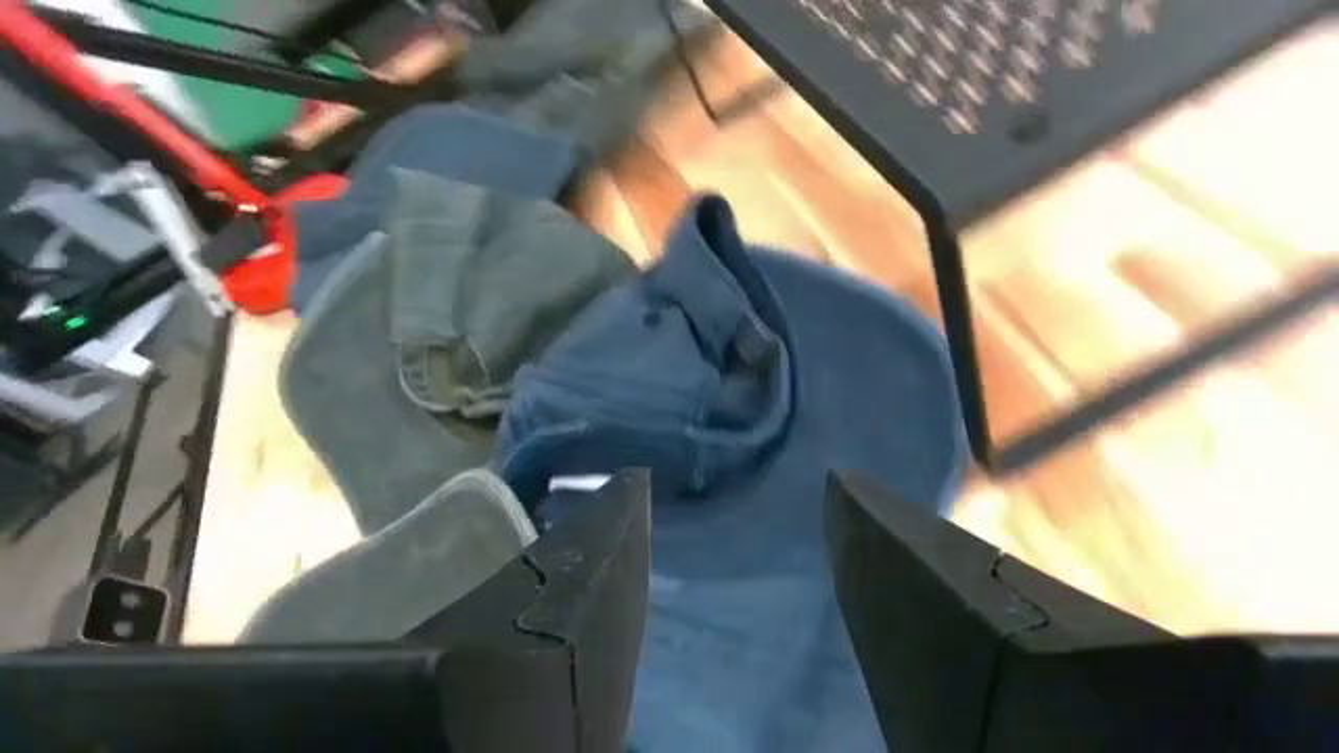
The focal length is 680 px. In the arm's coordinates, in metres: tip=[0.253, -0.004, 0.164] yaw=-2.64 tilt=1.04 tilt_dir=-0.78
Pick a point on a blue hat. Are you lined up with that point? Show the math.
Blue hat: pixel (731, 398)
Spot straight below the gripper: (930, 687)
Error right in the image ≈ -0.062 m
Error up in the image ≈ 0.129 m
Image right, in the arm's axes = (cos(yaw), sin(yaw)) = (cos(-2.64), sin(-2.64)) = (-0.877, -0.481)
Image up, in the arm's axes = (-sin(yaw), cos(yaw)) = (0.481, -0.877)
Move = error right × image right + error up × image up = -0.062 × (-0.877, -0.481) + 0.129 × (0.481, -0.877) = (0.116, -0.083) m
Target = tip + move = (0.253, -0.004) + (0.116, -0.083) = (0.369, -0.087) m
Length of the move = √(0.116² + (-0.083)²) = 0.143 m
Lined up (within 0.02 m)? 0.143 ≥ 0.02, so no
